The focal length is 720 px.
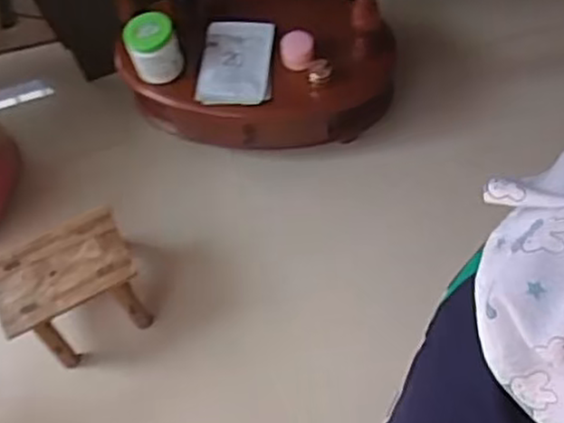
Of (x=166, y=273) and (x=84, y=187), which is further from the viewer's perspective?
(x=84, y=187)

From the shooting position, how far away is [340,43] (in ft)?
5.098

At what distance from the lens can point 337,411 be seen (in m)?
1.384

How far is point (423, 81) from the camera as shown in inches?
63.90

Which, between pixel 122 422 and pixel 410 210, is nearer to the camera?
pixel 122 422

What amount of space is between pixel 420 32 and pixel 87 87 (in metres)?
0.811

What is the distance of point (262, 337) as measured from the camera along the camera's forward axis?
1475 millimetres

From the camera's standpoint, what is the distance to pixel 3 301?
4.275 ft

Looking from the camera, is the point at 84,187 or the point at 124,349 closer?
the point at 124,349

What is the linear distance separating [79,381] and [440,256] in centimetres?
76.1

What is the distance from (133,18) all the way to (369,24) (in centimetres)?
45.4

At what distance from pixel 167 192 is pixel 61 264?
437mm

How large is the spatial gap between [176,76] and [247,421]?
70.0 centimetres

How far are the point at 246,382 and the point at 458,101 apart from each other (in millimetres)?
756

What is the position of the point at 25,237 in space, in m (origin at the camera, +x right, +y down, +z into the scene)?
(-0.555, 0.057, 1.600)

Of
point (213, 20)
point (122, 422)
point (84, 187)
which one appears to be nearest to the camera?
point (122, 422)

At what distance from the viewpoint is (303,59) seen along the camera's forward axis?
1446 mm

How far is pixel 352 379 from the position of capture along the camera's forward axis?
1.422 m

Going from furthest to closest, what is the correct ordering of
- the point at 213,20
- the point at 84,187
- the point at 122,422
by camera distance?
the point at 84,187, the point at 213,20, the point at 122,422

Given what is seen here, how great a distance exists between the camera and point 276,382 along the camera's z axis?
143.3 cm

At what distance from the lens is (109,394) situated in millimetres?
1406

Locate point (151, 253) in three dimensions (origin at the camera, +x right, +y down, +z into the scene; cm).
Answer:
(-26.9, 8.6, 151.2)

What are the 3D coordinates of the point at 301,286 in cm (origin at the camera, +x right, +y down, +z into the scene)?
(4.2, 15.6, 150.3)
